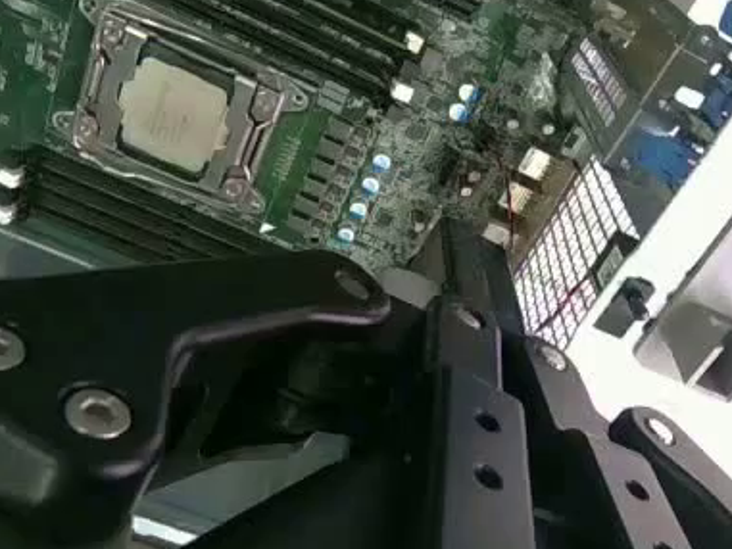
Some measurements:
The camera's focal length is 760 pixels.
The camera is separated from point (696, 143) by 21.6 centimetres.
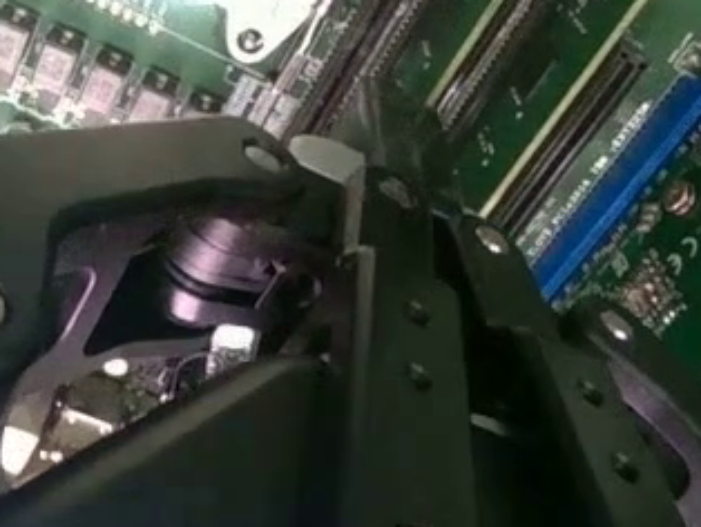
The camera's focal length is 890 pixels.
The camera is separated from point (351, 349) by 8.7 centimetres.
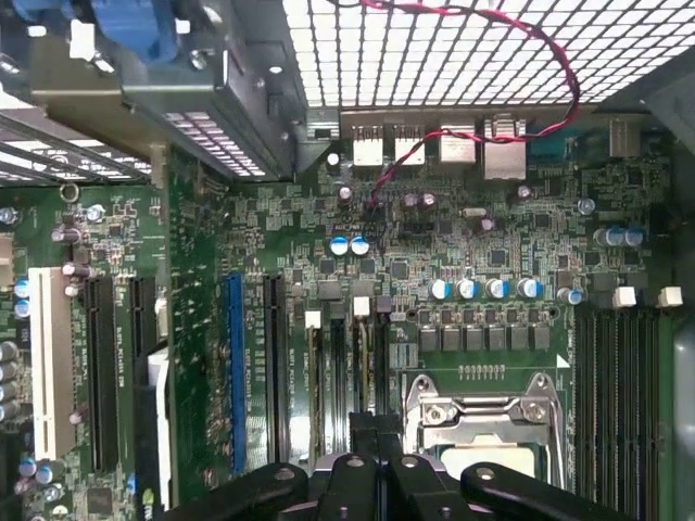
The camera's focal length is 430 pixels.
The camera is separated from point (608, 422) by 19.8 centimetres.
